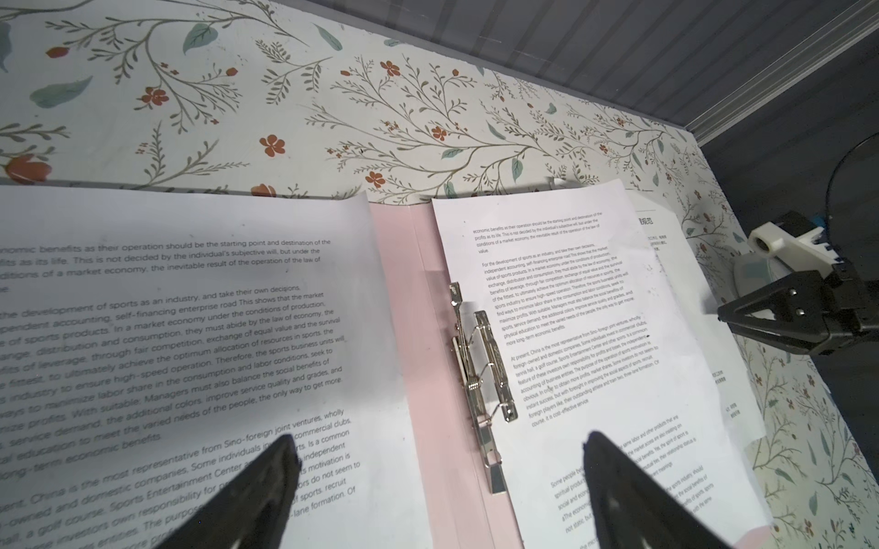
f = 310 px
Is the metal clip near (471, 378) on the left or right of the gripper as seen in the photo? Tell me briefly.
Relative to the end effector, the metal clip near (471, 378) falls on the right.
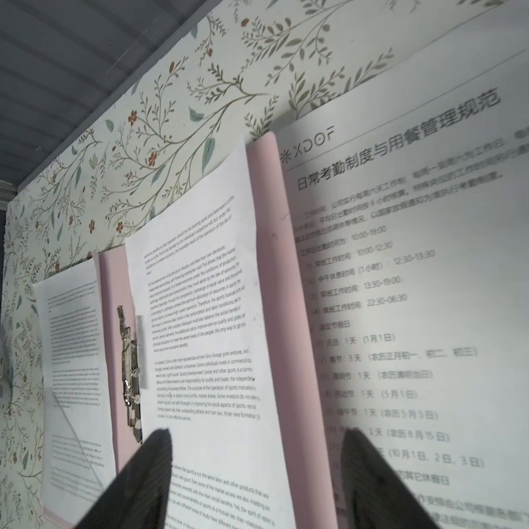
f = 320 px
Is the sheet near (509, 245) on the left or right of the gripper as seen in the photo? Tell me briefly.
Relative to the end effector, the sheet near (509, 245) falls on the right.
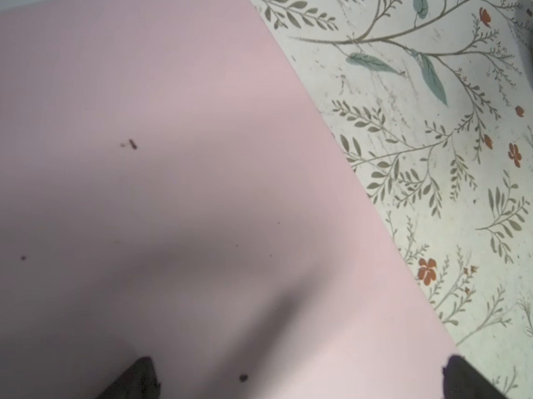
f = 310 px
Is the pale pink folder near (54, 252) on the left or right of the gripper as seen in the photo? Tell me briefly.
Relative to the end effector, the pale pink folder near (54, 252) falls on the left.
